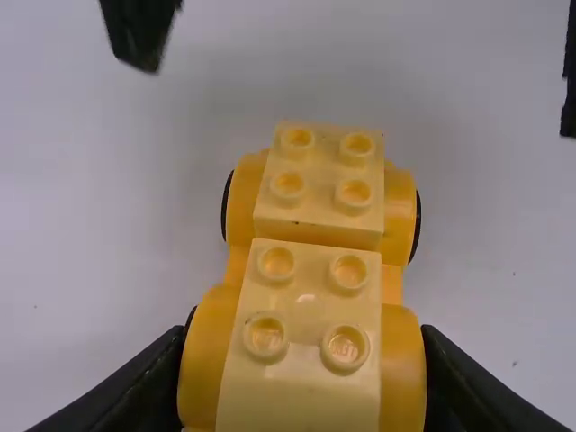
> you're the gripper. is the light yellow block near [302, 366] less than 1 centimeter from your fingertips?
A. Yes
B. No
B
